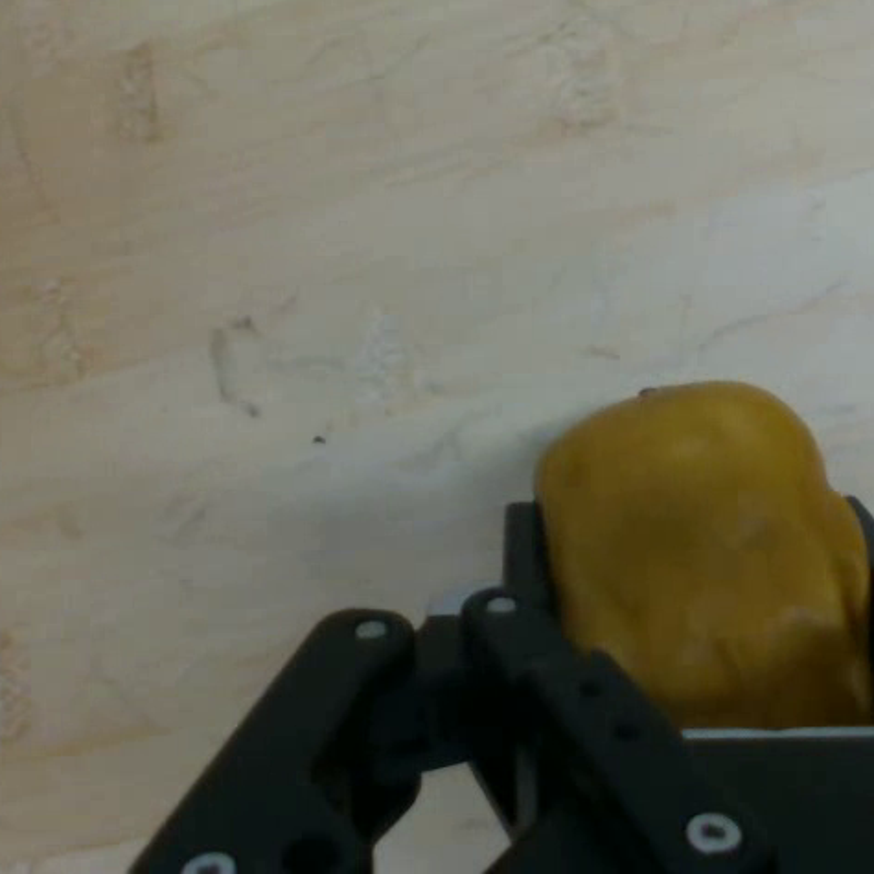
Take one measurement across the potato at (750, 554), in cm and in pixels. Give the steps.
Physical span ≈ 4.5 cm
Opposite edges: (551, 567), (865, 548)
Span in pixels = √((865 − 551)² + (567 − 548)²) = 315 px
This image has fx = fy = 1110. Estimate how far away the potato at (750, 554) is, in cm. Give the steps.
Distance from the camera = focal length × physical span / span in pixels = 1110 × 4.5 / 315 = 15.9 cm
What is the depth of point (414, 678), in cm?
14.0
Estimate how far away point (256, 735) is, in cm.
11.7
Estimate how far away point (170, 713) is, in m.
0.21
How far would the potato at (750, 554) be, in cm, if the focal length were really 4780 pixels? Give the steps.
Distance from the camera = focal length × physical span / span in pixels = 4780 × 4.5 / 315 = 68.3 cm
